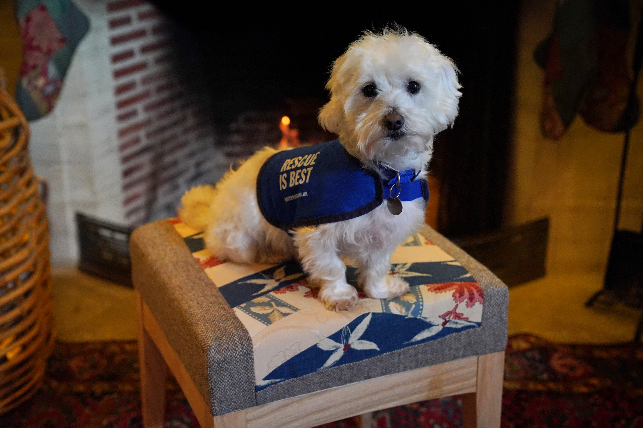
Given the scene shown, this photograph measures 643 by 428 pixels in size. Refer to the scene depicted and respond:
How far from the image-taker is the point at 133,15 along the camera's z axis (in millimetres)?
1972

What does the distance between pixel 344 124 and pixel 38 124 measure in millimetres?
1368

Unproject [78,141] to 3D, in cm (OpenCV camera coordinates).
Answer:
(-79, -23, 191)

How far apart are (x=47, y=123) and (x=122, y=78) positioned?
0.93 feet

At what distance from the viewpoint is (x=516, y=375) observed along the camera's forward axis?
4.90 ft

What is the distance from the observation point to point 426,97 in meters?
0.87

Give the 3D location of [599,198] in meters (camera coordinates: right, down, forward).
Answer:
(0.92, -0.05, 1.95)

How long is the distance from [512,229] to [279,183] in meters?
1.15

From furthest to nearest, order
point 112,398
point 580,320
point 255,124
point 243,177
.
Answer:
point 255,124, point 580,320, point 112,398, point 243,177

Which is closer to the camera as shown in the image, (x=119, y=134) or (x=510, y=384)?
(x=510, y=384)

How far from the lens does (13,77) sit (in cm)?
188

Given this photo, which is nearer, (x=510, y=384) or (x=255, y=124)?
(x=510, y=384)

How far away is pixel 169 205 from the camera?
2271 millimetres

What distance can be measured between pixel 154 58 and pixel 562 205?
4.92 ft

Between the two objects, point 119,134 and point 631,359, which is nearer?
point 631,359

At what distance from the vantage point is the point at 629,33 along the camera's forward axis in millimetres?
1683

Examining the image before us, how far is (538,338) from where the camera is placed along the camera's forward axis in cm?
163

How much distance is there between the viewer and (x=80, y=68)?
1.84 meters

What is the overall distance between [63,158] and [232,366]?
138 cm

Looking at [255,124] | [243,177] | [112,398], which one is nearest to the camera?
[243,177]

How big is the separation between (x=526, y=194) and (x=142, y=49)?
55.5 inches

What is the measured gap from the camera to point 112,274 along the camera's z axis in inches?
79.6

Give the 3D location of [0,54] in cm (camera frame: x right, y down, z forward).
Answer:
(-102, -51, 187)
